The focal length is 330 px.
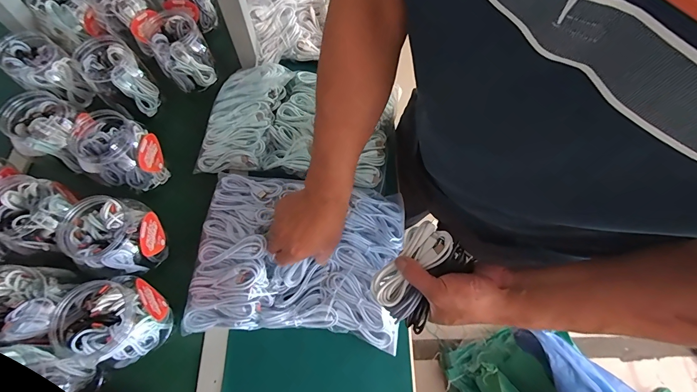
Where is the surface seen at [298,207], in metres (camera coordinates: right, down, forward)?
(-0.069, 0.015, 0.457)

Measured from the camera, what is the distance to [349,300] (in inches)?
20.70

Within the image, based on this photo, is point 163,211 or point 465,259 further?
point 163,211

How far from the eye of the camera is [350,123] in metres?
0.390

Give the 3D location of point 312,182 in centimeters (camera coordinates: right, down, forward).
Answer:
(-4.6, -1.8, 43.4)

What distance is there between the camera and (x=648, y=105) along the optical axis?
0.173m

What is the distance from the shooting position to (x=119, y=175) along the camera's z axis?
0.574 m

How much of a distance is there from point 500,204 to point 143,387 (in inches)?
22.36

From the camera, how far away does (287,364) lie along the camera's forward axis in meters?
0.543

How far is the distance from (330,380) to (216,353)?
0.611ft

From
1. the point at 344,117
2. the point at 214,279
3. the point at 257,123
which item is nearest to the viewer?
the point at 344,117

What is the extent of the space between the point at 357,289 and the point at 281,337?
154mm

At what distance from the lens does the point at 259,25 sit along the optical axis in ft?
2.469

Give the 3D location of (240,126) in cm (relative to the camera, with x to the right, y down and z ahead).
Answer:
(-20.4, -13.2, 62.9)

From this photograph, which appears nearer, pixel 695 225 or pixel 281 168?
pixel 695 225

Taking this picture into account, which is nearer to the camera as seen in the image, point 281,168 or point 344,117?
point 344,117

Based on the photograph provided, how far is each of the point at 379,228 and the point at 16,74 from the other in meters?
0.704

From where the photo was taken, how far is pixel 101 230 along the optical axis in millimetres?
494

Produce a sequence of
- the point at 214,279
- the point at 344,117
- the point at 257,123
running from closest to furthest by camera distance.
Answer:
the point at 344,117
the point at 214,279
the point at 257,123

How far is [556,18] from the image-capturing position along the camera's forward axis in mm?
176

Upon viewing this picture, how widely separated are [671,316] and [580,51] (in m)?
0.246

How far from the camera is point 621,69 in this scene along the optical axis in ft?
0.569

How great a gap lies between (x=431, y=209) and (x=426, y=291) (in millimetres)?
206
